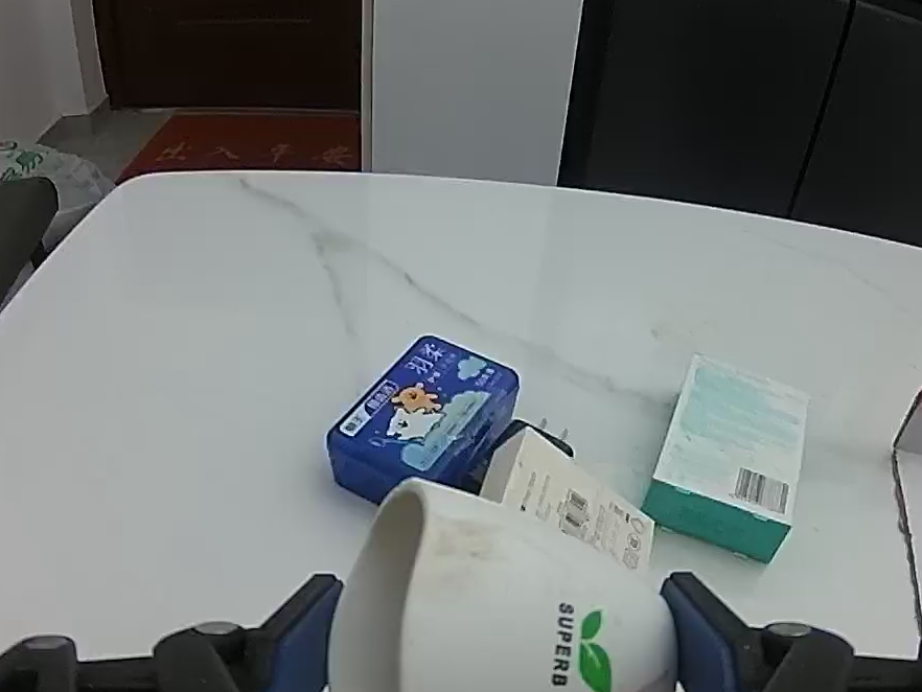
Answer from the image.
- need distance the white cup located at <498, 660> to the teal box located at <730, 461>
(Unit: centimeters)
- 27.4 centimeters.
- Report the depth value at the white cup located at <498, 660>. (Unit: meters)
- 0.111 meters.
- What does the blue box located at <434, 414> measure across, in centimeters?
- 6.3 centimeters.
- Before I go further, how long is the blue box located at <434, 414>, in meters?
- 0.094 meters.
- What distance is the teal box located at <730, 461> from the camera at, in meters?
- 0.362 meters.
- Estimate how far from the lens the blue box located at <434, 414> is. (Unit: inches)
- 14.3 inches.
